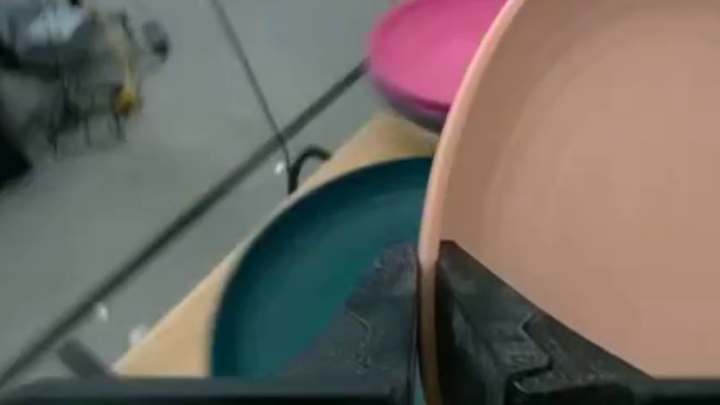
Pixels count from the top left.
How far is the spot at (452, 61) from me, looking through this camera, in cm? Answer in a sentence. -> The spot at (452, 61) lies at roughly 34.9 cm from the camera.
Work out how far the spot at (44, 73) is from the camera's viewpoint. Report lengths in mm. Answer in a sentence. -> Looking through the camera, the spot at (44, 73) is about 2498 mm away.
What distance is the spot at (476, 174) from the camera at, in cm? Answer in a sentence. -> The camera sees the spot at (476, 174) at a depth of 12.4 cm.
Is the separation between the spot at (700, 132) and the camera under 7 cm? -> No.
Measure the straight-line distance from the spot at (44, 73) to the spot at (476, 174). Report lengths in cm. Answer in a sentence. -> The spot at (44, 73) and the spot at (476, 174) sit about 285.2 cm from each other.
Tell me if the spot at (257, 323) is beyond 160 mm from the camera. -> Yes.
